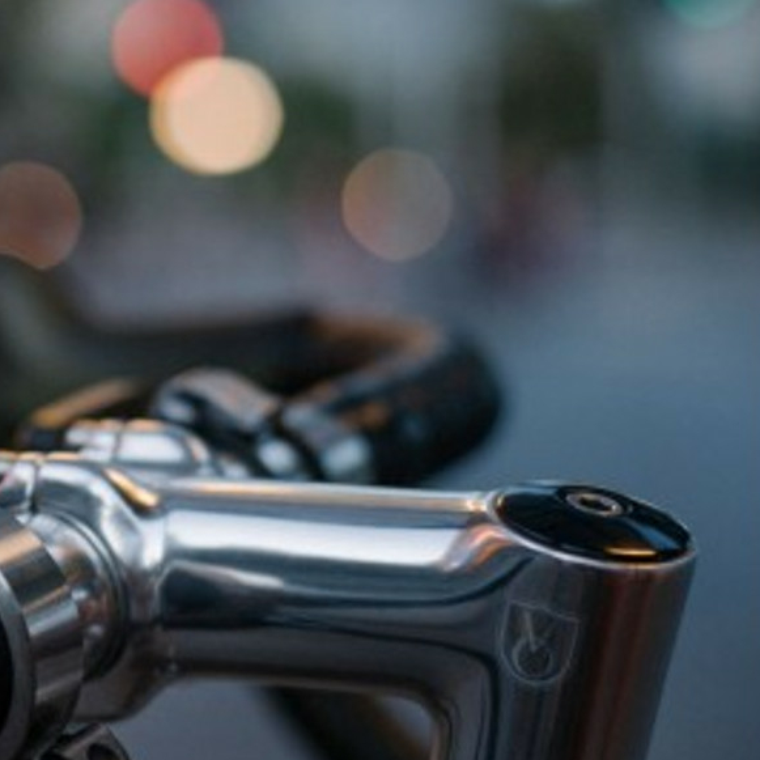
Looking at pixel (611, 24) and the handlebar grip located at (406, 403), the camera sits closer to the handlebar grip located at (406, 403).
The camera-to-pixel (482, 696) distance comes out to 49 cm.
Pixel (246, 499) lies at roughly 50 cm from the camera.
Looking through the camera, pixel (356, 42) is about 78 cm away.
